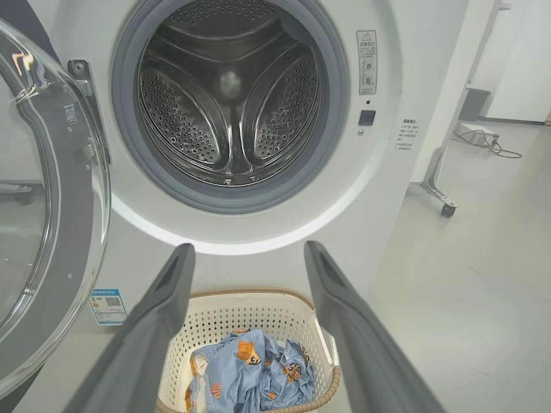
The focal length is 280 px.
Is pixel (451,168) nearer than 730 millimetres to the camera or not? Yes or no?
Answer: No.
What's the distance to pixel (539,112) from the camera position? A rough figure will do.
Answer: 2866 millimetres.
Which is nearer in depth, pixel (82,70) or pixel (147,116)?
Answer: Pixel (82,70).
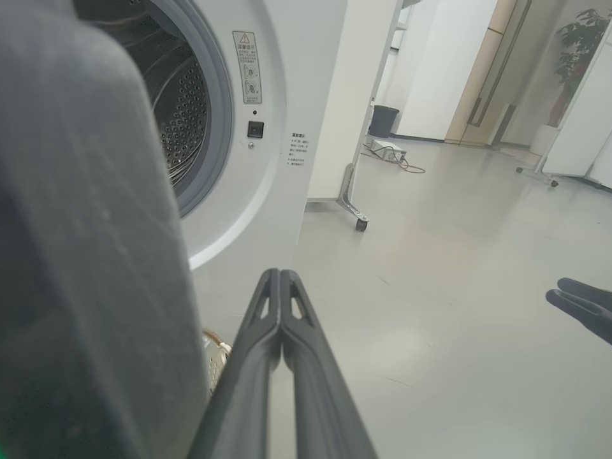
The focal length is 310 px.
Is pixel (359,252) nearer than 2000 millimetres to the camera or not? Yes or no?
Answer: Yes.
What's the distance to pixel (194,251) from the camera position? A rough figure will do.
Answer: 473 millimetres.
Which is nearer in depth, pixel (169,18) or pixel (462,94)?
Answer: Pixel (169,18).
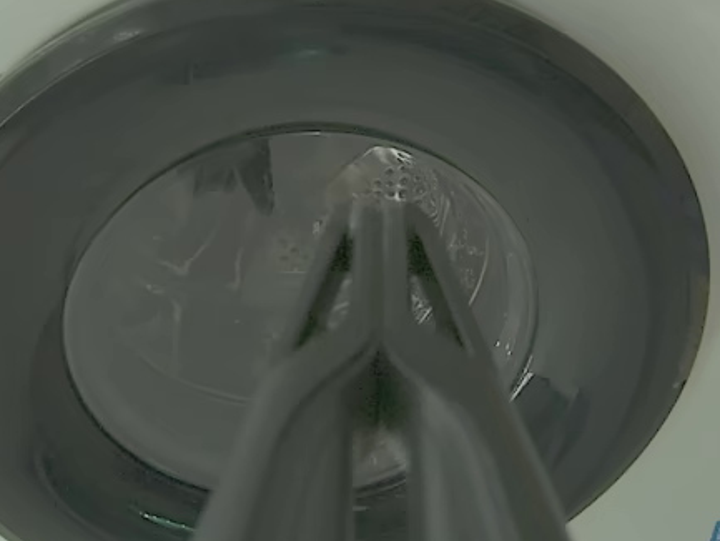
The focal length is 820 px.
Is pixel (677,476) nearer than 1000 millimetres to the camera or not? Yes or no?
Answer: Yes.
What's the distance to pixel (108,420) from the camera position? A rough figure will do.
Answer: 529 millimetres.
Which is nearer in depth, pixel (639,413) or pixel (602,536)?
Answer: Pixel (639,413).
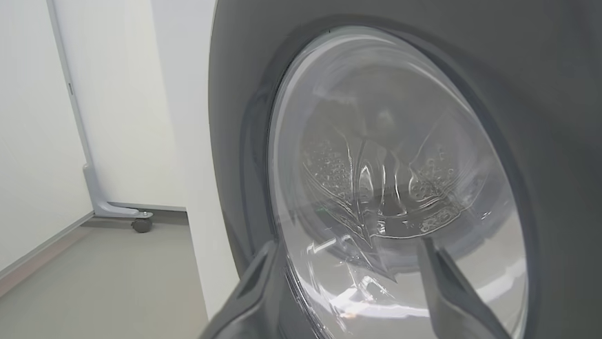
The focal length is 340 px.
Is pixel (131,69) nearer than 720 millimetres to the camera or not? Yes or no?
Answer: No.
What's the distance to pixel (175,69) from the camera position? A rough figure will do.
Answer: 416 millimetres.
Which is nearer in depth, pixel (203,204) or pixel (142,269)?
Answer: Pixel (203,204).
